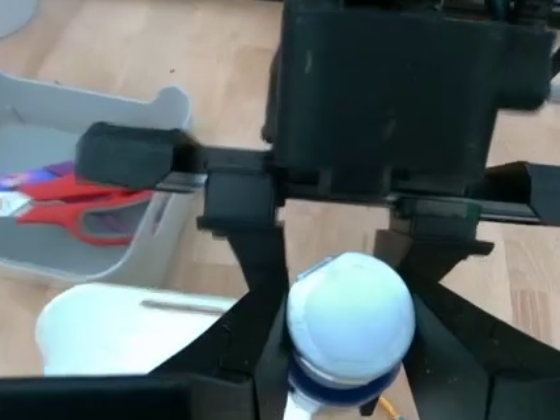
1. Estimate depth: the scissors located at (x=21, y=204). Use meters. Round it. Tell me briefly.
Somewhere near 0.27 m.
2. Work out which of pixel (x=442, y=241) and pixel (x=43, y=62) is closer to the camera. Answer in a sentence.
Pixel (x=442, y=241) is closest.
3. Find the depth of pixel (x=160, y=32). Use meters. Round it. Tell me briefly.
0.40 m from the camera.
